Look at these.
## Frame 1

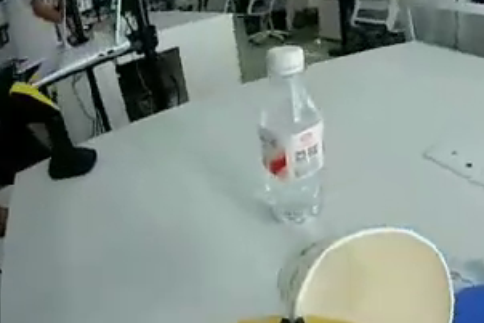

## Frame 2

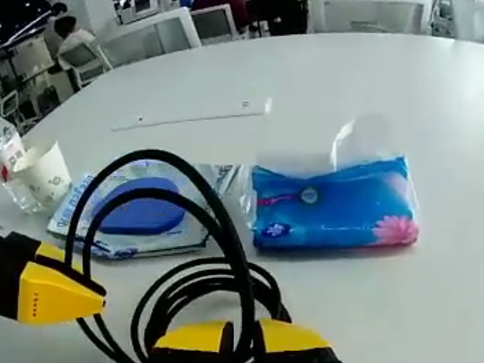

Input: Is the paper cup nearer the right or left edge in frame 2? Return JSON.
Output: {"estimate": "left"}
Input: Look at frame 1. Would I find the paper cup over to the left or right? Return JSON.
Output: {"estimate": "right"}
